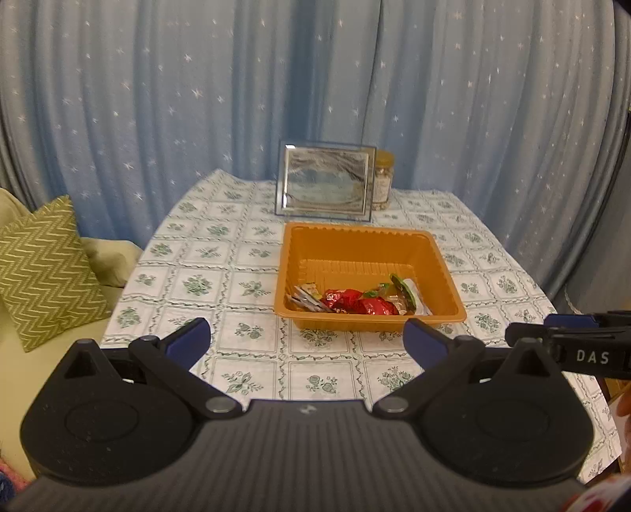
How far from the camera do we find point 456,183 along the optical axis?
94.4cm

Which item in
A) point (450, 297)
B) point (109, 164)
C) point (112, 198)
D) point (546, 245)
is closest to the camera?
point (450, 297)

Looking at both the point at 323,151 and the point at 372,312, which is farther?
the point at 323,151

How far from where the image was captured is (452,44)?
618 millimetres

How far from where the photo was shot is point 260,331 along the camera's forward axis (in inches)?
16.08

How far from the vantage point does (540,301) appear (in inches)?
18.42

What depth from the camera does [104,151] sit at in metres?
0.79

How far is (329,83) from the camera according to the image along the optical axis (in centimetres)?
67.9

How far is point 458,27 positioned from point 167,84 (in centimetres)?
85.5

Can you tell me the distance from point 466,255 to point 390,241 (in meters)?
0.21

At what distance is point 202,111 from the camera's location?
0.73 m

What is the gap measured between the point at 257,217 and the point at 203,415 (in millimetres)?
620

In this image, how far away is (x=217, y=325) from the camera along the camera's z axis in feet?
1.34

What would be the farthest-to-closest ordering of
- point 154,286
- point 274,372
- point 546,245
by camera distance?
point 546,245
point 154,286
point 274,372

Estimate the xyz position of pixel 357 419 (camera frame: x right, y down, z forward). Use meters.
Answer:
(0.011, 0.037, 0.055)

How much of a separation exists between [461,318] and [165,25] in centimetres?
95.4

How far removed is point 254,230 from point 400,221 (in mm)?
346

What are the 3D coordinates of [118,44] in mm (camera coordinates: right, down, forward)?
(-539, -587, 553)

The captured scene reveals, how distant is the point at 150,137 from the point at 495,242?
1016 mm

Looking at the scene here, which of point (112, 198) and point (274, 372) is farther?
point (112, 198)

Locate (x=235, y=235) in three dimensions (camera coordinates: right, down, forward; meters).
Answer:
(-0.148, -0.029, 0.592)

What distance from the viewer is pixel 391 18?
1.894ft

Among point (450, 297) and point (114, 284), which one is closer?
point (450, 297)
